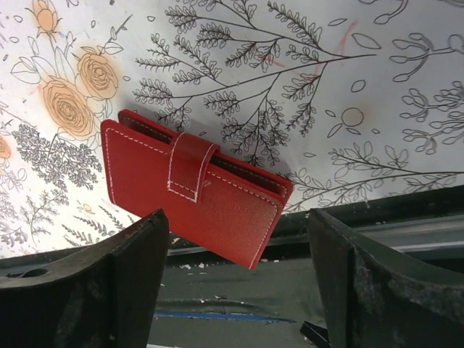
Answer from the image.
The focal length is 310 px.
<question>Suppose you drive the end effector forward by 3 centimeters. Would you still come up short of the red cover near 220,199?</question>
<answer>no</answer>
